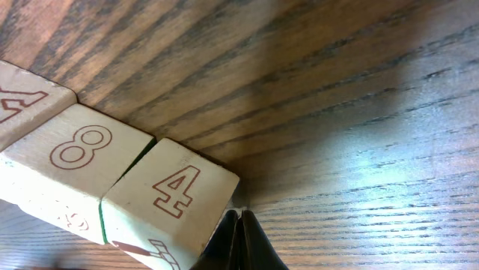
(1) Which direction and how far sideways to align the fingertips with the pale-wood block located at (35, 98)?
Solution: It comes to 66 mm to the left.
